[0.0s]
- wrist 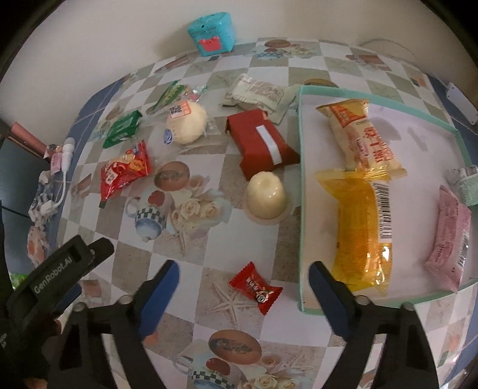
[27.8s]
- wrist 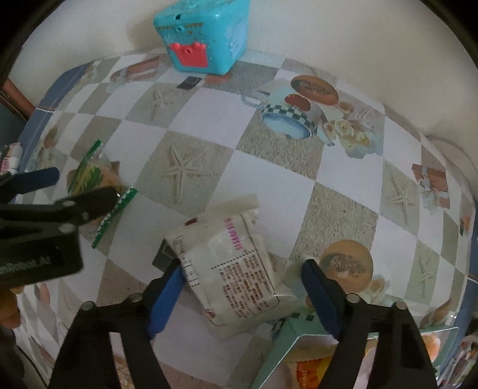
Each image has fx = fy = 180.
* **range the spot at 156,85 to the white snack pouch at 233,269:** 212 mm
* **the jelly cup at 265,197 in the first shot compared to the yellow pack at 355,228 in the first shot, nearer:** the yellow pack
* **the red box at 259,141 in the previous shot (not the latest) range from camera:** 166 mm
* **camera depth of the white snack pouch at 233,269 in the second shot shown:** 102 mm
